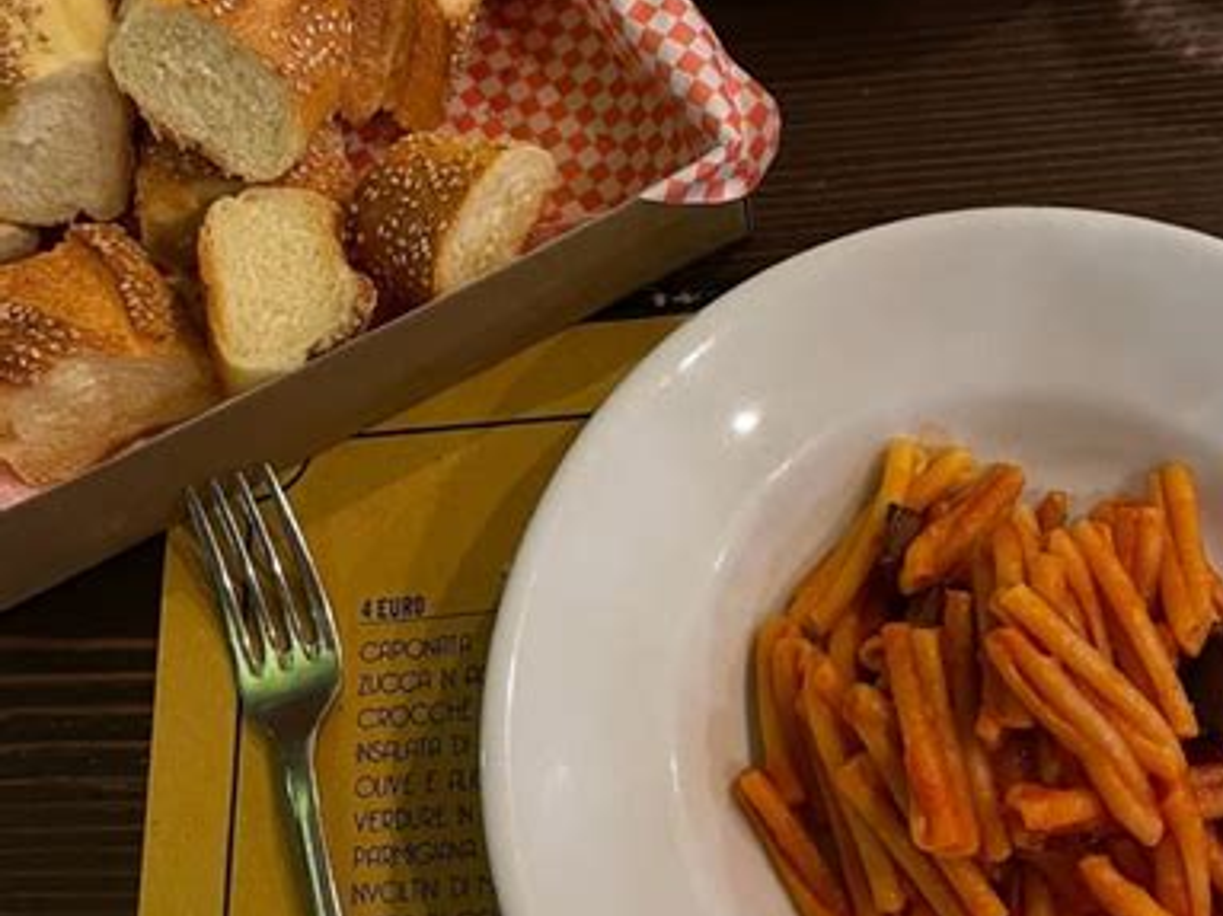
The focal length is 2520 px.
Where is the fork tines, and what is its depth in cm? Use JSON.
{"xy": [260, 569], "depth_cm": 55.8}
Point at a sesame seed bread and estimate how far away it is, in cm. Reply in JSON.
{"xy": [231, 46], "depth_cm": 54.1}
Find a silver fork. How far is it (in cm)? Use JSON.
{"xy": [288, 722], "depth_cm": 55.2}
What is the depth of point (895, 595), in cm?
53.4
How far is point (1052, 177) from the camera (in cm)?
59.0
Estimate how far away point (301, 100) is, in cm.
54.9
